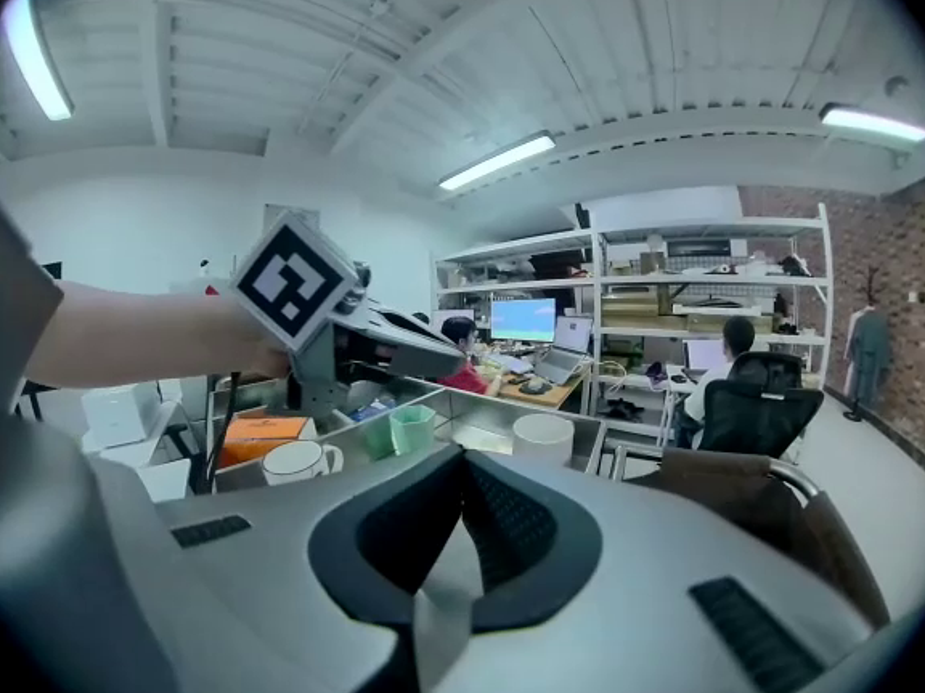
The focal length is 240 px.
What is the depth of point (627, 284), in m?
1.796
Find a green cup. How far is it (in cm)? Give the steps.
Position in the image: (411, 429)
Opposite edges: (389, 429), (434, 429)
Apparent size = 434 − 389 = 45 px
Physical size ≈ 6.9 cm
Depth = focal length × physical size / apparent size = 240 × 6.9 / 45 = 36.8 cm
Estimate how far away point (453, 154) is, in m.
2.318
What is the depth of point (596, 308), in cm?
185.3
